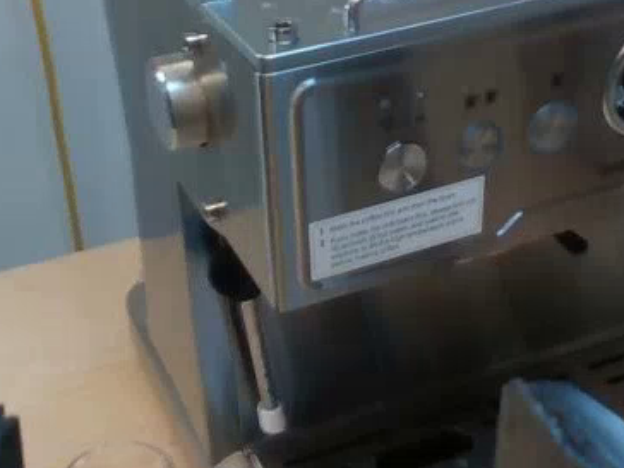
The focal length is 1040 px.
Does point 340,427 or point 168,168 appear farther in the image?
point 340,427

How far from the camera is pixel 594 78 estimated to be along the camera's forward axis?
37.4cm

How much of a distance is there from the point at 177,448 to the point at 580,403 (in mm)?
552

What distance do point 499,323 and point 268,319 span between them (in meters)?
0.14

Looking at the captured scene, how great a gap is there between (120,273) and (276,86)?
501 mm

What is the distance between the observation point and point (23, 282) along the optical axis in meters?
0.79

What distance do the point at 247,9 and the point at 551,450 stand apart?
0.27 meters

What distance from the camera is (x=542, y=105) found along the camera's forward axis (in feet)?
1.21

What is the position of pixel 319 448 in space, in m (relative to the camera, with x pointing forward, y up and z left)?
(0.555, -0.114, -0.004)

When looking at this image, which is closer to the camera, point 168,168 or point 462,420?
point 168,168

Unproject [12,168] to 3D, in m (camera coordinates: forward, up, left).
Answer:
(0.967, 0.062, 0.283)

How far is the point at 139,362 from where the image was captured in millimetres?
708

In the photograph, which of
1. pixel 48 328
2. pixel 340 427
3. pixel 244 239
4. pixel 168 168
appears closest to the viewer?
pixel 244 239

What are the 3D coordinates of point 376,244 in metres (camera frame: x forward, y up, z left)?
(0.373, -0.004, -0.023)

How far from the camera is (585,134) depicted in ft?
1.27

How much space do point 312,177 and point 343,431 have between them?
0.25m

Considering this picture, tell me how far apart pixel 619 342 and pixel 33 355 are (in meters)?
0.39

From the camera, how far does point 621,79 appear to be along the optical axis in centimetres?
38.2

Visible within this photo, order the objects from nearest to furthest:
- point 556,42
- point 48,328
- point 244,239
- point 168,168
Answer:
point 556,42 → point 244,239 → point 168,168 → point 48,328

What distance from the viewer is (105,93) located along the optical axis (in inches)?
38.33

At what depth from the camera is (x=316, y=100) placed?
33.0 cm

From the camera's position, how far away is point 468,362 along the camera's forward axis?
0.59 metres

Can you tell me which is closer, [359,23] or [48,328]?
[359,23]
